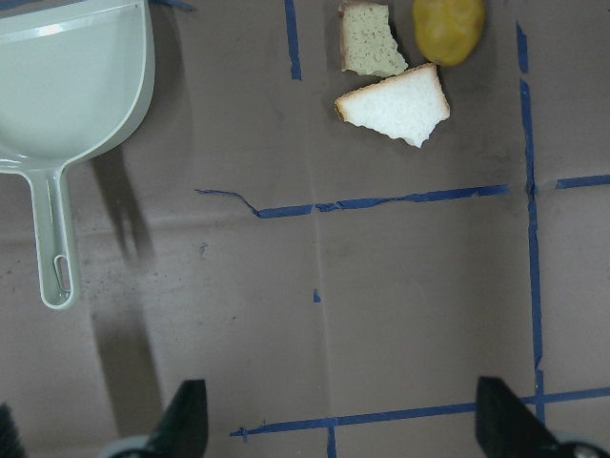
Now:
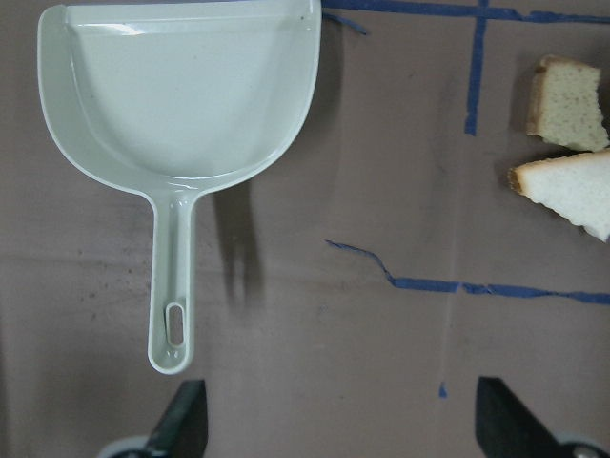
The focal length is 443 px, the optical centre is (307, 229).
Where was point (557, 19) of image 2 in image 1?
out of view
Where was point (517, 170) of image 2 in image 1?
[336, 101]
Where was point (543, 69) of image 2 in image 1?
[342, 13]
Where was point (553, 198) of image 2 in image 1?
[371, 120]
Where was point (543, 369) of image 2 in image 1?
[396, 264]
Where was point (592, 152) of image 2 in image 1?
[395, 75]
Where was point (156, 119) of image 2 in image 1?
[32, 112]
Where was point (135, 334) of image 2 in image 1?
hidden
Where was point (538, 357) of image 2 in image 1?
[389, 255]
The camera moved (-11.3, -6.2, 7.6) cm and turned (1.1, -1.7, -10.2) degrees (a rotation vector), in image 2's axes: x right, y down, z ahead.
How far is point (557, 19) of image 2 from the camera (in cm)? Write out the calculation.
In image 1: out of view, so can't triangulate
Depth ≈ 37.8 cm
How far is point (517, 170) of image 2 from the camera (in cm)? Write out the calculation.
In image 1: (336, 101)
Lens distortion: small
With the camera's turn undone = (336, 101) rotated by (-1.1, 1.7, 10.2) degrees = (370, 118)
Disparity in x = 370 - 517 = -147 px
Pixels from centre = 370 - 307 = 63 px
Depth = (focal length · move right - pixels from centre · move ahead) / disparity = (443 · (-11.3) - 63 · 7.6) / (-147) = (-5005.9 - 478.8) / (-147) = -5484.7 / (-147) = 37.3 cm
